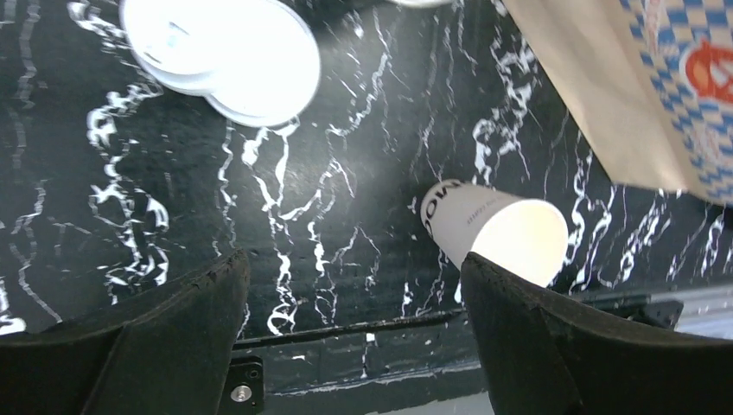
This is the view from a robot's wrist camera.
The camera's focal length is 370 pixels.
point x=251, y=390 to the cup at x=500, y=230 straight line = 29.8 centimeters
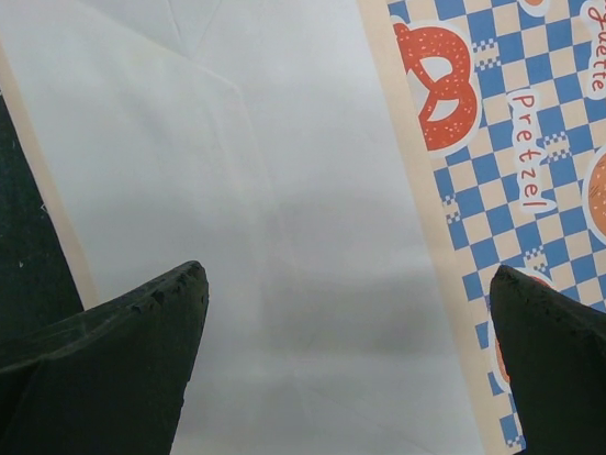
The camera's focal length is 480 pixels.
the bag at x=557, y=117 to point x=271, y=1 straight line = 13.2 centimeters
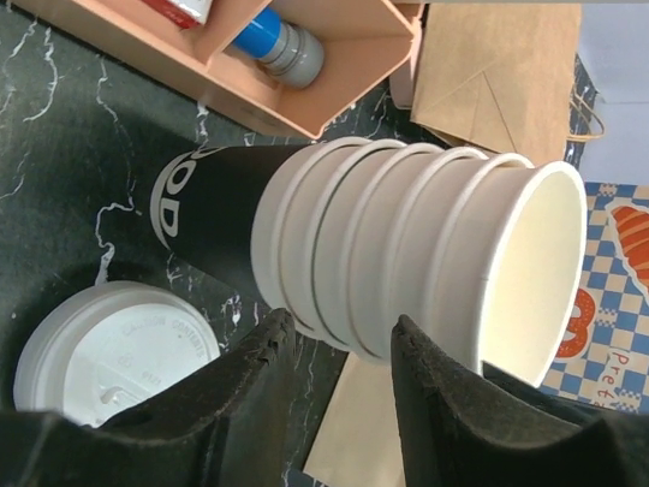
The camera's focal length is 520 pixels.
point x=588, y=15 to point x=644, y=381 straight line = 54.2 centimeters
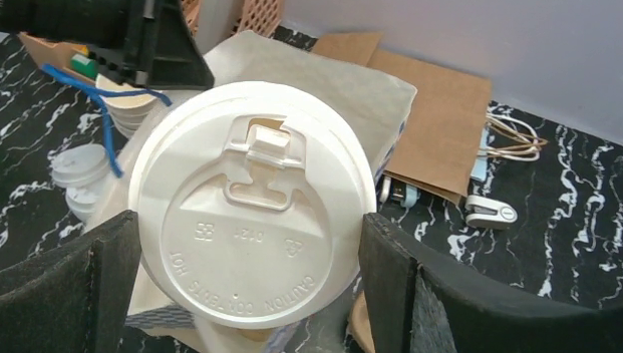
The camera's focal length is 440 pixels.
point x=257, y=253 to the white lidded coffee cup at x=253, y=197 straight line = 1.9 centimeters
